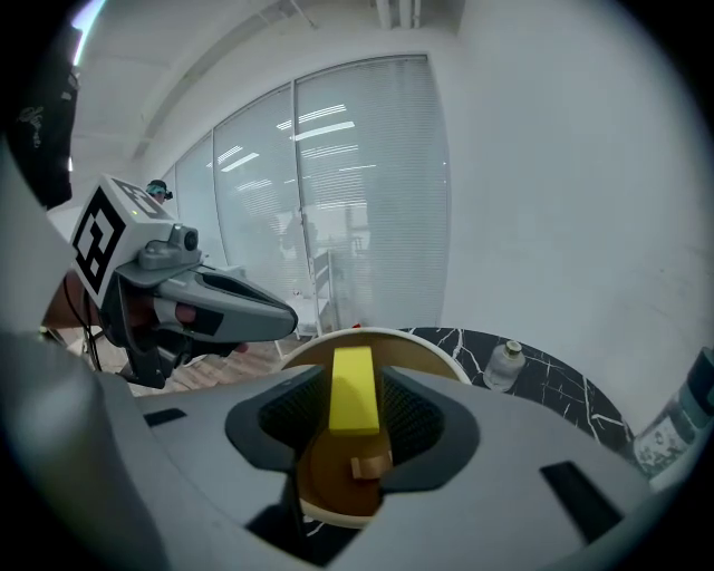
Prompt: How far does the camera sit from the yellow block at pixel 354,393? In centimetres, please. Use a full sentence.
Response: The z-distance from the camera to the yellow block at pixel 354,393 is 10.6 centimetres.

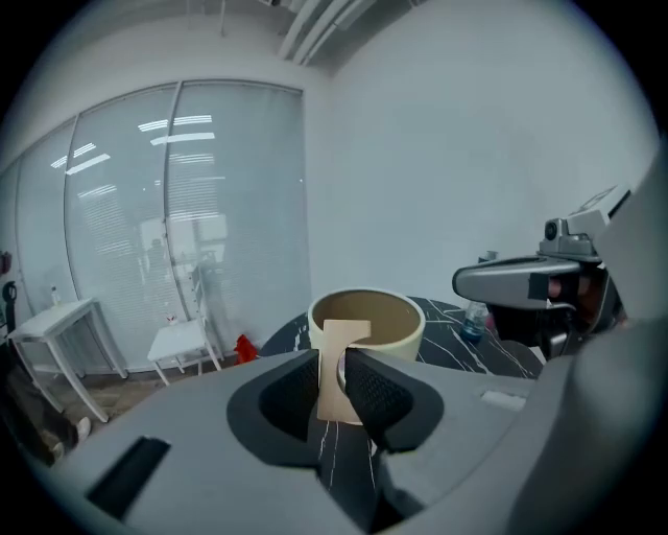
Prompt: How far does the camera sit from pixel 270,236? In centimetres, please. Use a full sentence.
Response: The z-distance from the camera to pixel 270,236 is 120.7 centimetres.

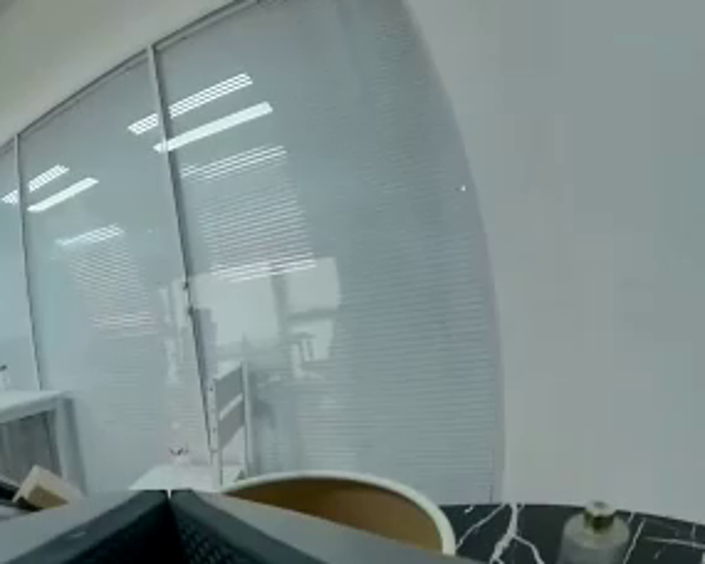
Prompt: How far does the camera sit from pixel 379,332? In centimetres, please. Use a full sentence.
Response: The z-distance from the camera to pixel 379,332 is 135.0 centimetres.

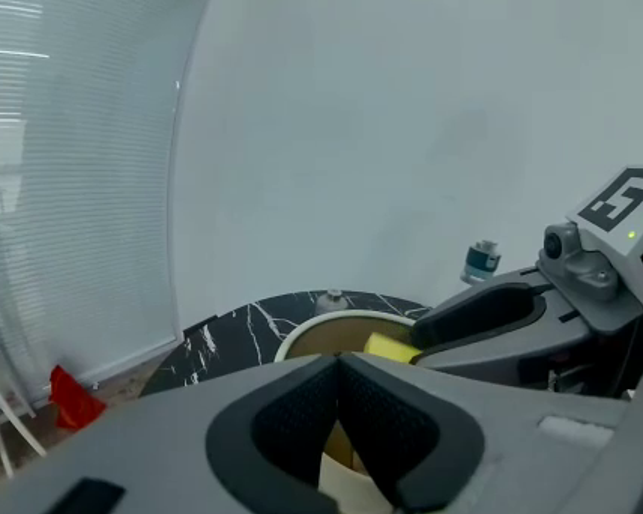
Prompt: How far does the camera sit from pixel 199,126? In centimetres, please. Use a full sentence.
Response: The z-distance from the camera to pixel 199,126 is 93.0 centimetres.

